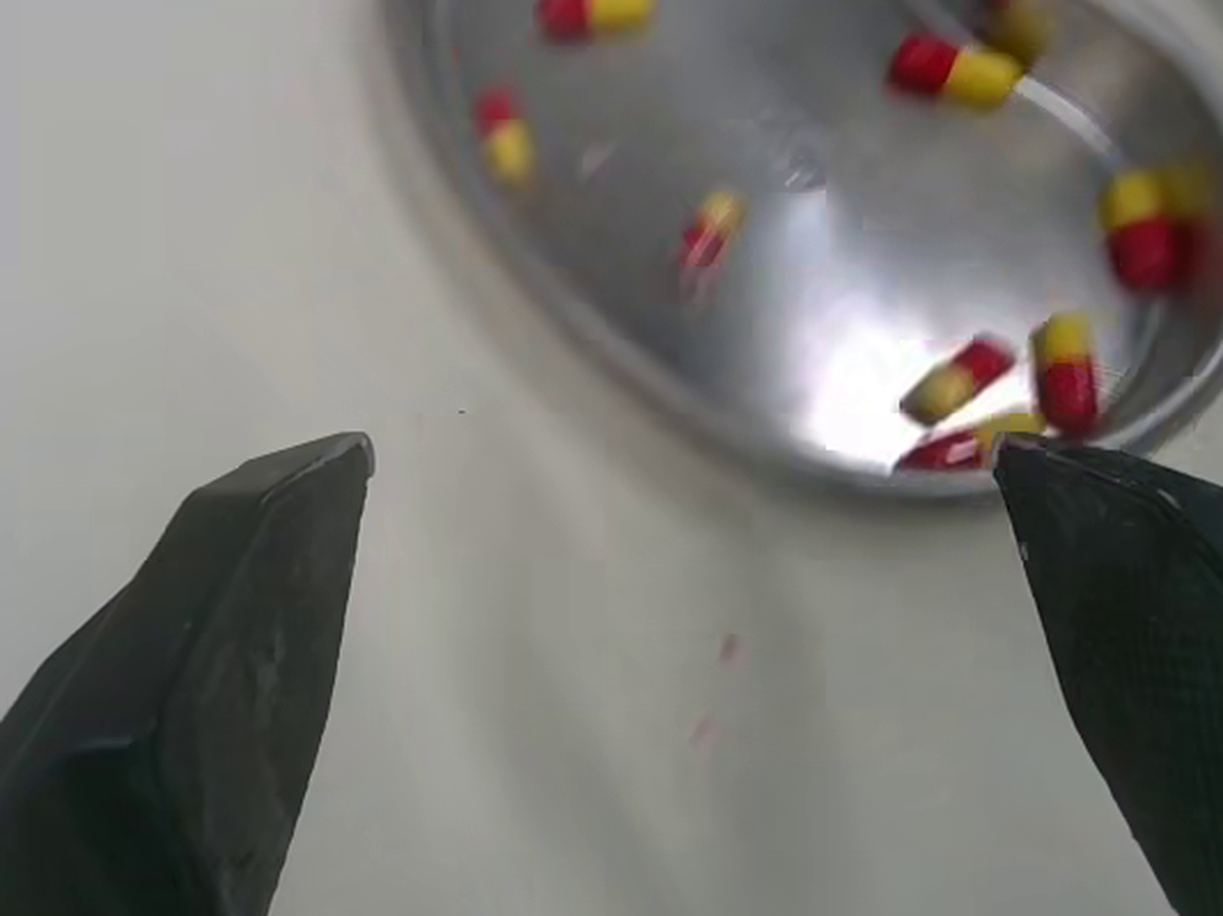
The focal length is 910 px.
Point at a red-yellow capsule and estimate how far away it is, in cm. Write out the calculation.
Location: (935, 67)
Endpoints: (894, 57), (1014, 87)
Apparent size = √((1014 − 894)² + (87 − 57)²) = 124 px
True size ≈ 2.3 cm
Depth = focal length × true size ÷ apparent size = 910 × 2.3 ÷ 124 = 16.9 cm
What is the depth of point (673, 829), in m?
0.138
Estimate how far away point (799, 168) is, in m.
0.173
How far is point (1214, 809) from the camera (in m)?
0.067
